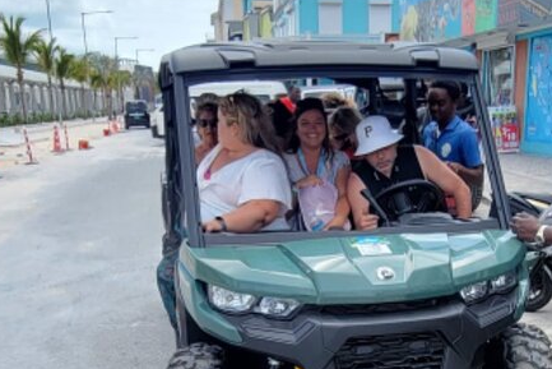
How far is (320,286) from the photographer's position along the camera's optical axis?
2.28m

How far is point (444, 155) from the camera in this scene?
471 centimetres

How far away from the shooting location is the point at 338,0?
97.0ft

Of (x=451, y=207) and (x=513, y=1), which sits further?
(x=513, y=1)

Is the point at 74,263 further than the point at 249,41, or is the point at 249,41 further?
the point at 74,263

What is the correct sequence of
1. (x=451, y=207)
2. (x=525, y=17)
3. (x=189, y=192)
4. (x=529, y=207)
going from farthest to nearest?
1. (x=525, y=17)
2. (x=529, y=207)
3. (x=451, y=207)
4. (x=189, y=192)

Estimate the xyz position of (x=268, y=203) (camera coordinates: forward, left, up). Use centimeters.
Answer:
(298, 4, -10)

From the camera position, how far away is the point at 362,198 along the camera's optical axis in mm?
3180

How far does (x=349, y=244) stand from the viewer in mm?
2584

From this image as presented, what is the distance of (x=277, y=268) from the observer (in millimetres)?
2396

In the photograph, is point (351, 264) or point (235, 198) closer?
point (351, 264)

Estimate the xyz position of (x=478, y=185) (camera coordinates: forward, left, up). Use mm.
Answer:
(4488, -1656, -12)

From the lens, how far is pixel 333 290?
7.41 feet

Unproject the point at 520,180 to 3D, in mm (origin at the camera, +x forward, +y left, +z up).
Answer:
(9876, -4432, 65)

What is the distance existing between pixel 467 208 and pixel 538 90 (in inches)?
459

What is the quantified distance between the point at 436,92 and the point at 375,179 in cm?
182

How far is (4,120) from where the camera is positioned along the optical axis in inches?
1674

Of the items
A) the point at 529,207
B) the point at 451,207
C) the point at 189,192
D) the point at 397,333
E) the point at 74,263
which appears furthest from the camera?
the point at 74,263

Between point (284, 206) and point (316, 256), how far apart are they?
2.13 ft

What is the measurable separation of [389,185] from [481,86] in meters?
0.81

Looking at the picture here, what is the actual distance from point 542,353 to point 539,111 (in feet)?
40.2

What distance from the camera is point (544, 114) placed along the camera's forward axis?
513 inches

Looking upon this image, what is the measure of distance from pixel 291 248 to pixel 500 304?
96 cm
